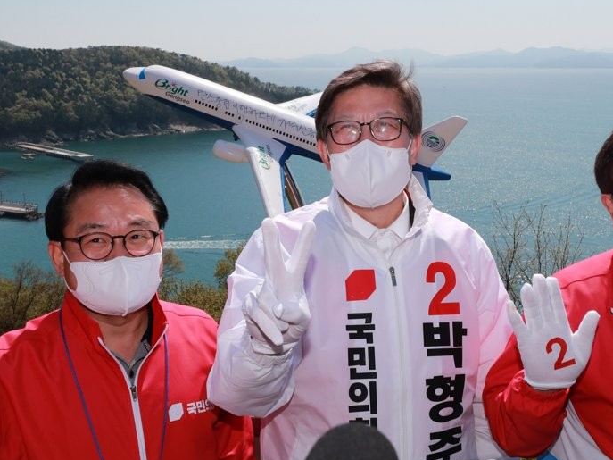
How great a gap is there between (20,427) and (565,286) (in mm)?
2155

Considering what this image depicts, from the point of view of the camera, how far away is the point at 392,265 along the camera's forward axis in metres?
2.55

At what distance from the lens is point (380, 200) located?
266 cm

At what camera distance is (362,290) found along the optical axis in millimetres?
2504

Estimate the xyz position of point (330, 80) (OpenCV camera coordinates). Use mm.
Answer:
(105, -637, 2712)

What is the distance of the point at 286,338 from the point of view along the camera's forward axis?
6.82 ft

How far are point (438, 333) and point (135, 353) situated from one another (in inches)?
48.5

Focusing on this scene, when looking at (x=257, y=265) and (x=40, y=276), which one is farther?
(x=40, y=276)

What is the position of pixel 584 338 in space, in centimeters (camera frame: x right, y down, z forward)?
(95, 37, 210)

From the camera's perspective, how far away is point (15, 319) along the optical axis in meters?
27.1

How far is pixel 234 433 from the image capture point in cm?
259

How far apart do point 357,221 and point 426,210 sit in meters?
0.29

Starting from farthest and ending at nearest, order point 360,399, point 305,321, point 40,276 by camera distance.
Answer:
point 40,276, point 360,399, point 305,321

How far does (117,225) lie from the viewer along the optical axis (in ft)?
8.21

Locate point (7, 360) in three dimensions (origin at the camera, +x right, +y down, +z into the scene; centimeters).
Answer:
(-110, 48, 234)

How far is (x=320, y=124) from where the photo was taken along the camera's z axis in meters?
2.73

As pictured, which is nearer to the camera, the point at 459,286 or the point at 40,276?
the point at 459,286

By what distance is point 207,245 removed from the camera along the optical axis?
5274cm

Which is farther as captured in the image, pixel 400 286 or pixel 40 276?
pixel 40 276

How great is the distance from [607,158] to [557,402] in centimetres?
105

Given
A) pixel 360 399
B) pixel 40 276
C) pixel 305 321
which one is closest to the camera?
pixel 305 321

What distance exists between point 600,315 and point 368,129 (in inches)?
47.2

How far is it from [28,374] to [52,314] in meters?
0.30
